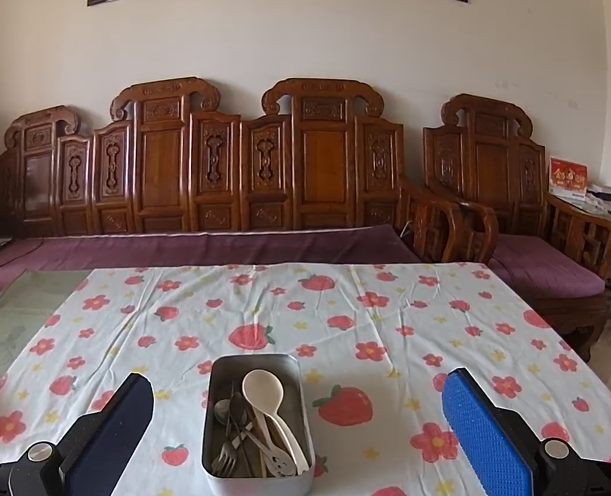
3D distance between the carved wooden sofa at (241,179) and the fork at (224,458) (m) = 1.254
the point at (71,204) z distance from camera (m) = 1.457
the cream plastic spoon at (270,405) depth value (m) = 0.435
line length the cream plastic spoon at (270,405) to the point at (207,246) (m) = 0.979
